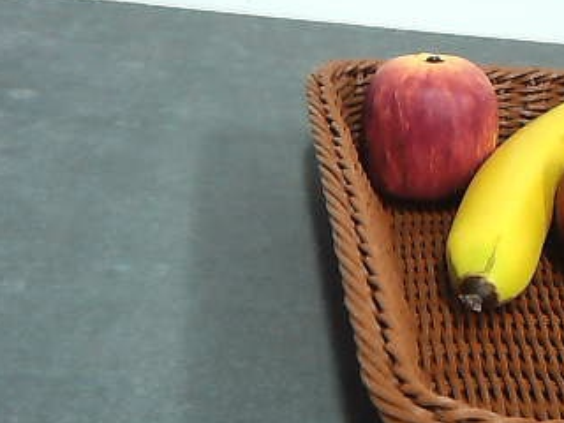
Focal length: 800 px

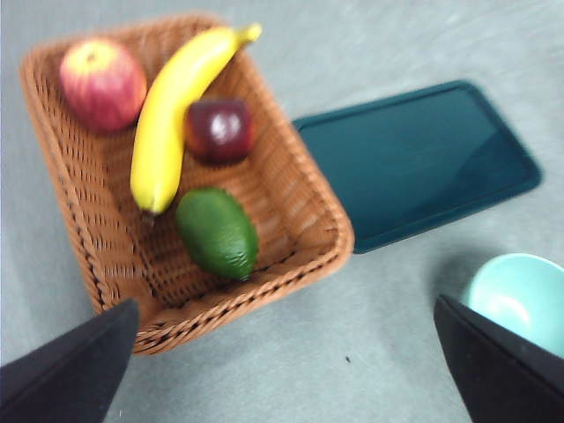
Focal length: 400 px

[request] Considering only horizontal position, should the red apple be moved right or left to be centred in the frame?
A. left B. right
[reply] B
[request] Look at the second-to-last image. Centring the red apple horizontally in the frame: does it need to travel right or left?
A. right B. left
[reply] B
